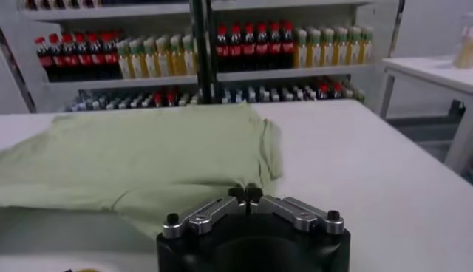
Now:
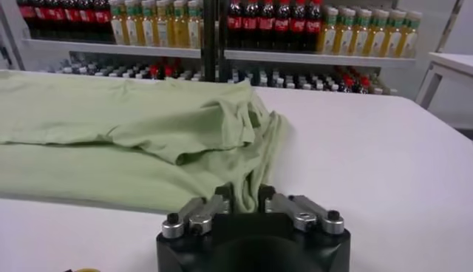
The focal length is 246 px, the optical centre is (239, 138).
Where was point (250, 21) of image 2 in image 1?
[235, 48]
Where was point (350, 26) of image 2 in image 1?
[318, 43]
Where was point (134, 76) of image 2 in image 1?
[140, 104]
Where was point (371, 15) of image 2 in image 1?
[333, 33]
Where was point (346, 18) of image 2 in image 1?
[314, 38]
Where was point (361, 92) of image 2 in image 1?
[335, 96]
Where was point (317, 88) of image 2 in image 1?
[298, 97]
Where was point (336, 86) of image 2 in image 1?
[314, 93]
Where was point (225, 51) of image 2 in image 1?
[217, 75]
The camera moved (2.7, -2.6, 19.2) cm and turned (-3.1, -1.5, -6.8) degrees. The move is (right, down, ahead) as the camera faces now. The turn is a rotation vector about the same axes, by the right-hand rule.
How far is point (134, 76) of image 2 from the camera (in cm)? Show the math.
Same point in image 1: (140, 104)
Lens distortion: small
Without the rotation = (140, 104) rotated by (3.1, 1.5, 6.8) degrees = (152, 80)
Disparity in x = 152 - 134 = 18 px
Pixels from centre = 152 - 239 = -87 px
Depth = (focal length × move right - pixels from centre × move ahead) / disparity = (246 × 2.7 - (-87) × 19.2) / 18 = (664.2 - (-1670.4)) / 18 = 2334.6 / 18 = 129.7 cm
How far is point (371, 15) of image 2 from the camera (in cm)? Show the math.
Same point in image 1: (333, 33)
Lens distortion: small
Without the rotation = (333, 33) rotated by (3.1, 1.5, 6.8) degrees = (356, 28)
Disparity in x = 356 - 371 = -15 px
Pixels from centre = 356 - 239 = 117 px
Depth = (focal length × move right - pixels from centre × move ahead) / disparity = (246 × 2.7 - 117 × 19.2) / (-15) = (664.2 - 2246.4) / (-15) = -1582.2 / (-15) = 105.5 cm
